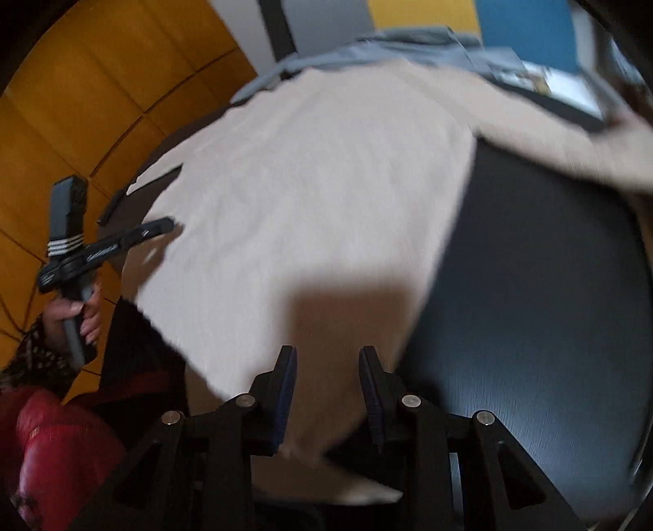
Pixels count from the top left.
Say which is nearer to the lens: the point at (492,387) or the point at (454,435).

The point at (454,435).

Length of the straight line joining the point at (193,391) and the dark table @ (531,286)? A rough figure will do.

Roughly 26 cm.

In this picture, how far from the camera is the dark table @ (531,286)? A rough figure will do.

Roughly 12 cm.

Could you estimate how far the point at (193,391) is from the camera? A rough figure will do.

Roughly 17 cm.

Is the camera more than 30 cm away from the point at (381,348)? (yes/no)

No.

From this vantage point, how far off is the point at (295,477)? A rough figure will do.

Roughly 12 cm.

